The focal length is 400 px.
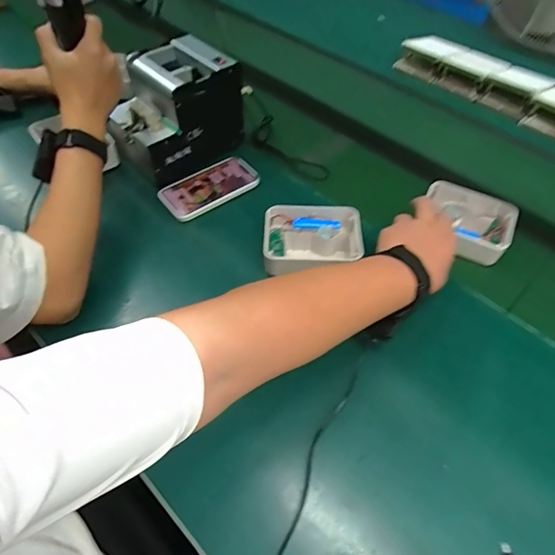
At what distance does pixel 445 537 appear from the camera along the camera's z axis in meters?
0.39

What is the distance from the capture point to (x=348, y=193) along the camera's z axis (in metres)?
0.69

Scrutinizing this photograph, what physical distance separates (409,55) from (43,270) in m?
0.87

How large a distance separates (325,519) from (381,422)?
11.1 centimetres

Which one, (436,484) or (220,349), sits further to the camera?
(436,484)

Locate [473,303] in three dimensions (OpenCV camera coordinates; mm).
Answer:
(252, 33, 519)

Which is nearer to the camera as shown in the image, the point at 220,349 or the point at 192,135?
the point at 220,349

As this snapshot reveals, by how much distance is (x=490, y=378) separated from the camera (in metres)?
0.46

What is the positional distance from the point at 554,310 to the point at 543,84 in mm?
543

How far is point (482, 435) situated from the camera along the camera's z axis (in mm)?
432

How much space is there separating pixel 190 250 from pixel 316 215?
207 mm

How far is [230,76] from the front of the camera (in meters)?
0.61

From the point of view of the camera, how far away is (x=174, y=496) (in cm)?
41.8

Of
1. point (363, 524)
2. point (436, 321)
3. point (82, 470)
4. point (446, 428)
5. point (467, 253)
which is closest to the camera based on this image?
point (82, 470)

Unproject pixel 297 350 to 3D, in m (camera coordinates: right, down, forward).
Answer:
(0.017, 0.062, 0.344)

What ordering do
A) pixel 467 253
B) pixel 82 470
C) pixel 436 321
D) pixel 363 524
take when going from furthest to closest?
pixel 467 253 → pixel 436 321 → pixel 363 524 → pixel 82 470

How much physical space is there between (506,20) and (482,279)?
0.95 meters

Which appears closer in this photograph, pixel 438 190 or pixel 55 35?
pixel 55 35

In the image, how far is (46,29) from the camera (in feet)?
1.62

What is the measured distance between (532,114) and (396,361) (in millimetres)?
647

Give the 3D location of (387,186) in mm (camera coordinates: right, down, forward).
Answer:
(196, -161, 717)

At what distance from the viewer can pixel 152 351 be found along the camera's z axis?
0.914 ft

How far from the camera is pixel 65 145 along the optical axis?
0.50 metres
